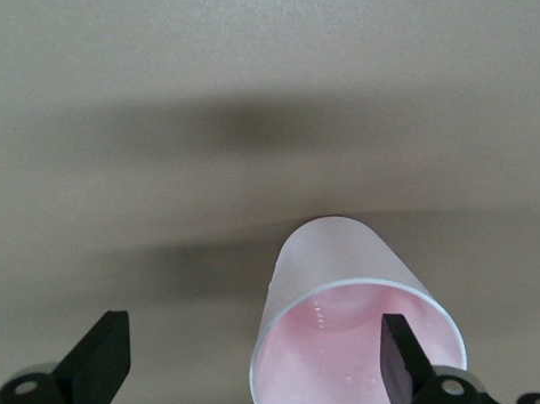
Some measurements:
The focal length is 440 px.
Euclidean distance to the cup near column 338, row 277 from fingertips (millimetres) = 40
